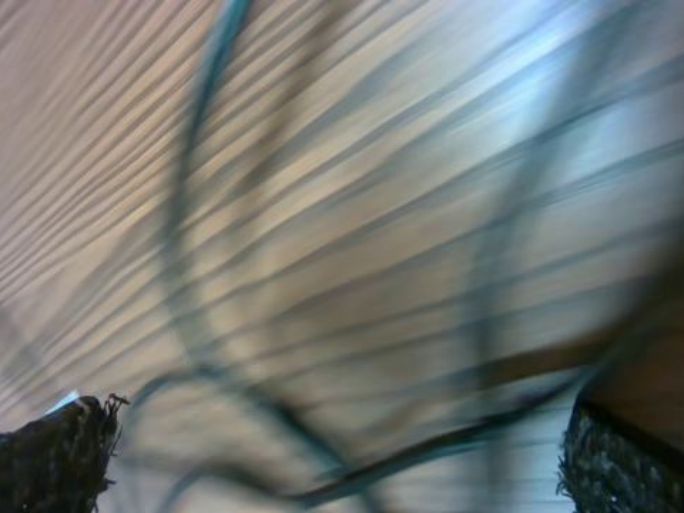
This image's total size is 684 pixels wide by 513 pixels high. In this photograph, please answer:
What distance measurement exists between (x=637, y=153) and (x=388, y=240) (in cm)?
4.8

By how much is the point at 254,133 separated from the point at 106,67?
56mm

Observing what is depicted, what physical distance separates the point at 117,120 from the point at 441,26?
3.94 inches

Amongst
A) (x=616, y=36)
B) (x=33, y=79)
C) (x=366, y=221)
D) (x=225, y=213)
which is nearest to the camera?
(x=616, y=36)

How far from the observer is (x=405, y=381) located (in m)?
0.111

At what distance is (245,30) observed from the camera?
0.334ft

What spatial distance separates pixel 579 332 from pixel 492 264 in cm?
2.0

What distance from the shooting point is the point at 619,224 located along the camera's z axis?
7.6cm

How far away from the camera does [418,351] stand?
0.349 feet

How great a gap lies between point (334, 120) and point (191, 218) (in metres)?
0.057

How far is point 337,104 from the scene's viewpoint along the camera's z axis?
96 millimetres

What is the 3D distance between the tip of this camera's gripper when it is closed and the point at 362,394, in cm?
2.6

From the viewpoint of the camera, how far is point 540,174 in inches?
3.14

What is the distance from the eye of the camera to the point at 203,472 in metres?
0.182

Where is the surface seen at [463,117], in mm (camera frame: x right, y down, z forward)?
(22, -25, 83)

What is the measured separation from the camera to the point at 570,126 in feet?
0.245

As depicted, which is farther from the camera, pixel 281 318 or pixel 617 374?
pixel 281 318

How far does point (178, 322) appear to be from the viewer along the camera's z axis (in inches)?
6.08

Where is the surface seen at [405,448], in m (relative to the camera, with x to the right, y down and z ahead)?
(0.016, 0.049, 0.119)

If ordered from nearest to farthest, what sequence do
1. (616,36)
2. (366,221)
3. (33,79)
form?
1. (616,36)
2. (366,221)
3. (33,79)

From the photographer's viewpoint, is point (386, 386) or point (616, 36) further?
point (386, 386)

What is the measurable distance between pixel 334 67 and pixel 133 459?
0.201 metres

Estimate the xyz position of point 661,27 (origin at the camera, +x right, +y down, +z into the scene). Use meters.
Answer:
(0.046, -0.033, 0.065)

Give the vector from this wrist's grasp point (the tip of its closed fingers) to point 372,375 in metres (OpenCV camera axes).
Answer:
(0.007, -0.004, 0.022)

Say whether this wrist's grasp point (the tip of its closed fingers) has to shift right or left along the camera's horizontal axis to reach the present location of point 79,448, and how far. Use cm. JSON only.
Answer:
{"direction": "left", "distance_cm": 4.7}

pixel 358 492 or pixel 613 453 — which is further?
pixel 358 492

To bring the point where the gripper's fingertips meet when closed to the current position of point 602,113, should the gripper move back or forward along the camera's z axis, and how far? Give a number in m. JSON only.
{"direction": "back", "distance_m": 0.023}
